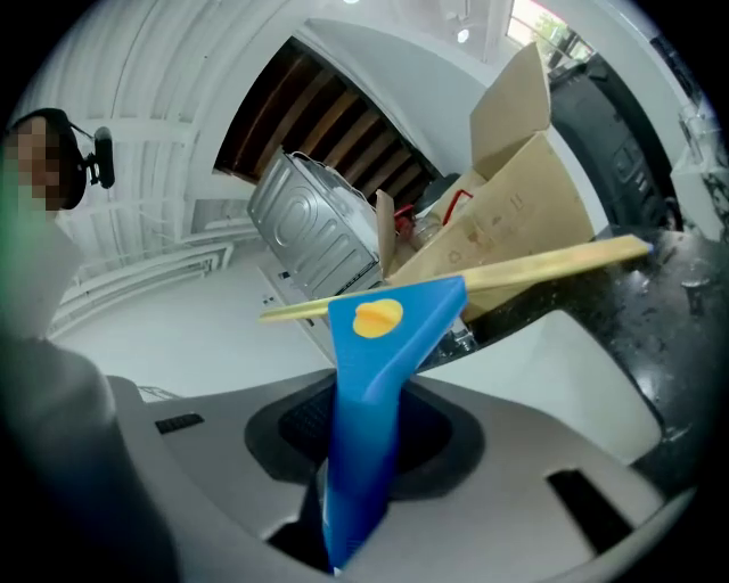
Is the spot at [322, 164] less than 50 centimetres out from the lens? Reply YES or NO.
NO.

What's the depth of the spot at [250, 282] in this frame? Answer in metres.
2.177 metres.

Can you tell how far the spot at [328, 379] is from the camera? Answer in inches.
3.6 inches.

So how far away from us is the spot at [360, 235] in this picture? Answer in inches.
29.7 inches.

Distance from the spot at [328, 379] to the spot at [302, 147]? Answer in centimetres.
188.6 centimetres.

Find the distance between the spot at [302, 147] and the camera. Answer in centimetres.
128.5 centimetres.

